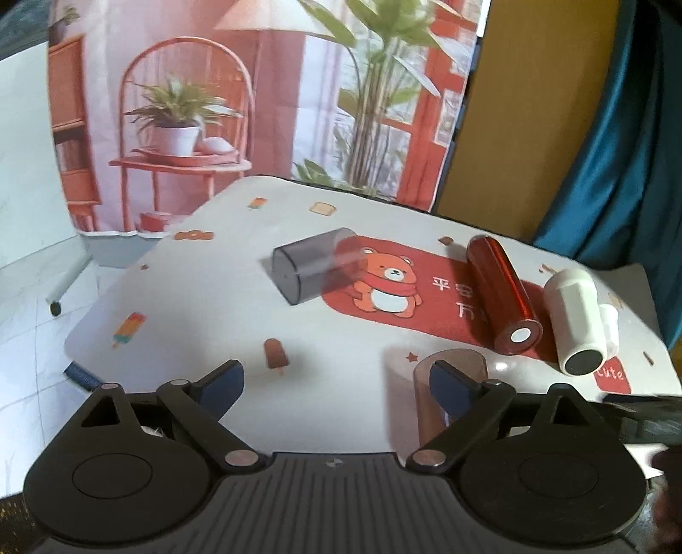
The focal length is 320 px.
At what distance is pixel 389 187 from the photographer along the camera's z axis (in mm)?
802

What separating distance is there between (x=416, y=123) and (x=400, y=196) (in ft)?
0.67

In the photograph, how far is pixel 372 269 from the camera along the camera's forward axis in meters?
0.44

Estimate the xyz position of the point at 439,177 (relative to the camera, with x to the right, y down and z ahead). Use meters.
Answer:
(0.271, -0.293, 0.773)

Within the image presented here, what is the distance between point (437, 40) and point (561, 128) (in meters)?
0.34

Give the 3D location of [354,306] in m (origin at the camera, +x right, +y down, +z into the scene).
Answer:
(0.021, 0.020, 0.376)

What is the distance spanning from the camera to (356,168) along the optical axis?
775 mm

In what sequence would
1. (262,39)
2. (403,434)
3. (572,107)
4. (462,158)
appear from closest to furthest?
(403,434), (572,107), (262,39), (462,158)

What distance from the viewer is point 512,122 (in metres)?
0.56

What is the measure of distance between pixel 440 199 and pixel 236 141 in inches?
22.02

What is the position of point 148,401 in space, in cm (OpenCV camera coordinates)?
(-5.7, 3.4, 8.1)

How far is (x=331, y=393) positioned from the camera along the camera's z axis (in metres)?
0.28

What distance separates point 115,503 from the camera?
37 mm

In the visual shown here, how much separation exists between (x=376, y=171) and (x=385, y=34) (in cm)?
35.7

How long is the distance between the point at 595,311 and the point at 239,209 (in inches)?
22.46

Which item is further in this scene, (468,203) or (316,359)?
(468,203)

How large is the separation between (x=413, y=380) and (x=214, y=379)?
237mm

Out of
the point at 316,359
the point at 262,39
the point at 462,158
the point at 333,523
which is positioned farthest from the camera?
the point at 462,158

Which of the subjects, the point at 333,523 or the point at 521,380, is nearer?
the point at 333,523

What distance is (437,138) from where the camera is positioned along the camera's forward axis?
27.84 inches

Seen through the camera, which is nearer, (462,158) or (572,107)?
(572,107)

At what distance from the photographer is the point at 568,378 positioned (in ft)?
1.07

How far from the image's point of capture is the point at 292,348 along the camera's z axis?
315 mm
